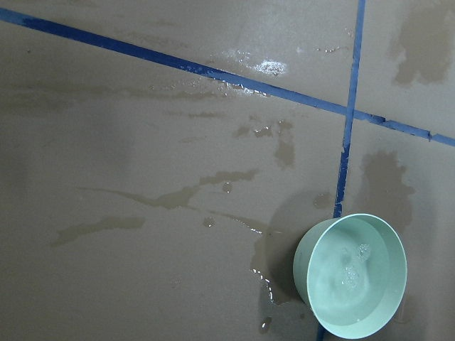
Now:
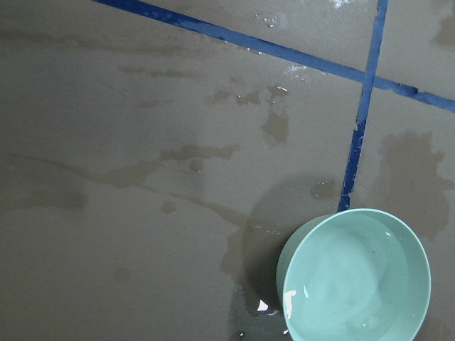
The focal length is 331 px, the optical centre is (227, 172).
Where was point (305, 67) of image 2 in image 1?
[303, 105]
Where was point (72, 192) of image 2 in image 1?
[131, 215]
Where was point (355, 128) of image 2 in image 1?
[342, 151]
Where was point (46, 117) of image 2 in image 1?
[108, 155]
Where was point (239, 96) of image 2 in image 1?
[257, 130]
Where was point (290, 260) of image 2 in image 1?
[309, 256]
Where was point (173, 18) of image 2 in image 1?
[203, 70]
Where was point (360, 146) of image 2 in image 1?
[346, 165]
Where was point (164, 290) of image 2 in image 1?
[207, 290]
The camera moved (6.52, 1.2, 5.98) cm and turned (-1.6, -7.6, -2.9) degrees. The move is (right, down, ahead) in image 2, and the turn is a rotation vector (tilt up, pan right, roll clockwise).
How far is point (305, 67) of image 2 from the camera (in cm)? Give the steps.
Same point in image 1: (303, 105)
Lens distortion: small
Corrected for the turn = (303, 105) rotated by (1.6, 7.6, 2.9) degrees = (355, 98)
Shift in x = 355 - 305 = 50 px
Pixels from centre = 355 - 227 = 128 px
Depth = (focal length * move right - pixels from centre * move ahead) / shift = (331 * 6.52 - 128 * 5.98) / 50 = (2158.12 - 765.44) / 50 = 1392.68 / 50 = 27.9 cm
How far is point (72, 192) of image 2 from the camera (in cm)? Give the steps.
Same point in image 1: (131, 215)
Lens distortion: small
Corrected for the turn = (131, 215) rotated by (1.6, 7.6, 2.9) degrees = (176, 201)
Shift in x = 176 - 72 = 104 px
Pixels from centre = 176 - 227 = -51 px
Depth = (focal length * move right - pixels from centre * move ahead) / shift = (331 * 6.52 - (-51) * 5.98) / 104 = (2158.12 - (-304.98)) / 104 = 2463.1 / 104 = 23.7 cm
